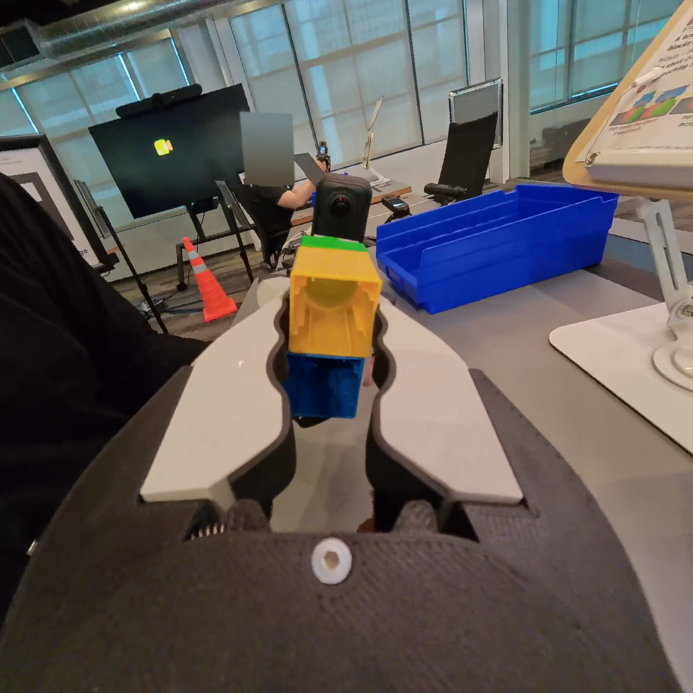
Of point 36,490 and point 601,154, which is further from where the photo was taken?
point 601,154

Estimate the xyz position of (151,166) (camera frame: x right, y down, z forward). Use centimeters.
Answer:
(-215.7, -200.5, 347.5)

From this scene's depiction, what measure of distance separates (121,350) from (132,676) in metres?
0.401

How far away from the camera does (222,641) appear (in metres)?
0.045

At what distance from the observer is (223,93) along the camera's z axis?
324.9 cm

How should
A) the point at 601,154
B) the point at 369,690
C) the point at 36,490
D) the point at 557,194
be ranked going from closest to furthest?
the point at 369,690, the point at 36,490, the point at 601,154, the point at 557,194

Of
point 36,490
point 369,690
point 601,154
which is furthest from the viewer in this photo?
point 601,154

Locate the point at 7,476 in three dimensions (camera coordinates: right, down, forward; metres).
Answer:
(-0.244, 0.092, 0.238)

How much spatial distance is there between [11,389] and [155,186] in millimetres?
4265

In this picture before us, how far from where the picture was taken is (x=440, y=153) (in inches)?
188.15

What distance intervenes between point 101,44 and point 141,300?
291.6cm

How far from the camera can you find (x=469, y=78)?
4.417 metres

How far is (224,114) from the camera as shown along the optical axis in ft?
10.944

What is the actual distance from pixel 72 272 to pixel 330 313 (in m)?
0.351

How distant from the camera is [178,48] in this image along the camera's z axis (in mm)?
3873

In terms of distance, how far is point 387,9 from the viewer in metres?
4.026

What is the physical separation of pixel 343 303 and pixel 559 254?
480 millimetres

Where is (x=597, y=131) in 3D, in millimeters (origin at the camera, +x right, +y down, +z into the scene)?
(242, -211, 324)

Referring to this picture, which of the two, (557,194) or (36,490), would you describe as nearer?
(36,490)

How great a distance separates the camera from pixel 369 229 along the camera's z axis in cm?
147.8

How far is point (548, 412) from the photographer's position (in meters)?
0.299

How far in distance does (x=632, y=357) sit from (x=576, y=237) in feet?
0.721
